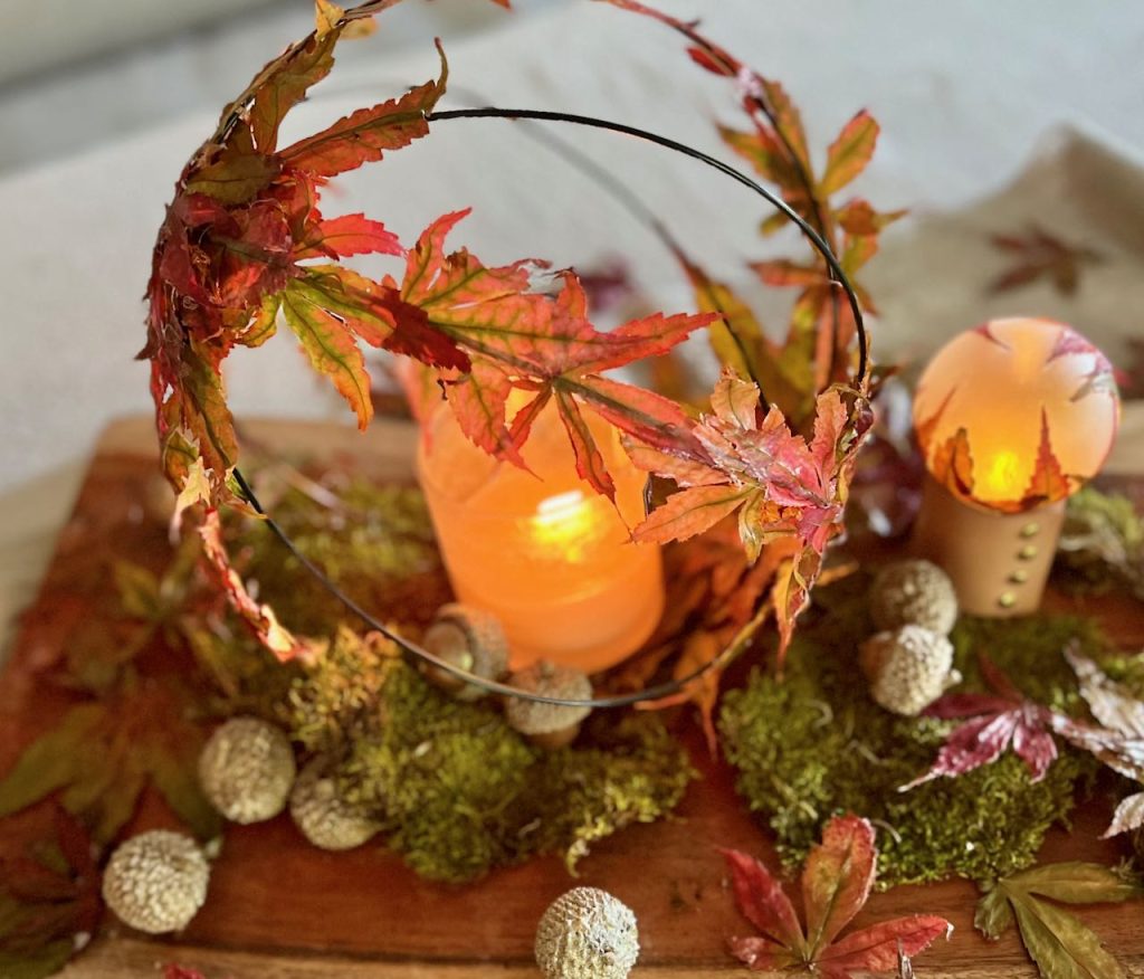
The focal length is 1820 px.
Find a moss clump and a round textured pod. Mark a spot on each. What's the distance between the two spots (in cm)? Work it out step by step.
Moss clump: at (880, 750), depth ≈ 54.4 cm
Round textured pod: at (247, 770), depth ≈ 55.1 cm
Gap across the image ≈ 19.1 cm
Depth gap = 55.1 − 54.4 = 0.7 cm
Total distance = √(gap across the image² + depth gap²) = √(19.1² + 0.7²) = 19.1 cm
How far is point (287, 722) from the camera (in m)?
0.58
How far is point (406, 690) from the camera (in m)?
0.57
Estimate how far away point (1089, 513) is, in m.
0.60
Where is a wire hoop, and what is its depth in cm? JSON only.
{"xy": [732, 647], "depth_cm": 54.2}
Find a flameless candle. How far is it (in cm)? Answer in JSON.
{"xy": [1008, 454], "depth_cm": 53.1}
